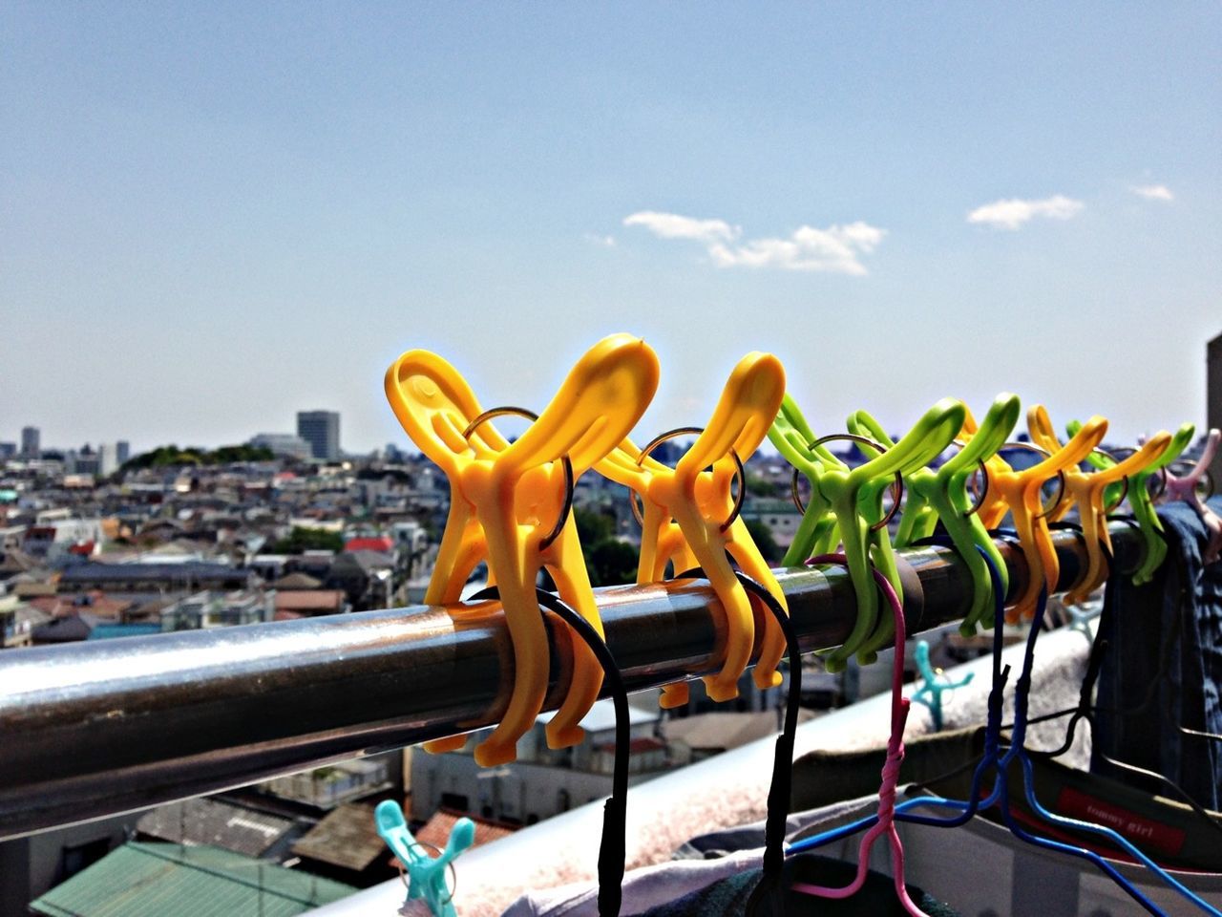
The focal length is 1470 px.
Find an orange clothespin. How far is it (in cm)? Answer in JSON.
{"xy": [522, 510], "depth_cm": 42.6}
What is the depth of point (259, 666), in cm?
37.7
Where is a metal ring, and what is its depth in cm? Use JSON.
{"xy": [562, 459], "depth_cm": 42.1}
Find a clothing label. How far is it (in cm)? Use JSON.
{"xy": [1121, 821], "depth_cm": 71.1}
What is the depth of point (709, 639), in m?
0.462
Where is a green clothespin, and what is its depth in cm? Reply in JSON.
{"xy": [856, 510], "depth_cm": 53.1}
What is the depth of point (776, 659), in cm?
48.4
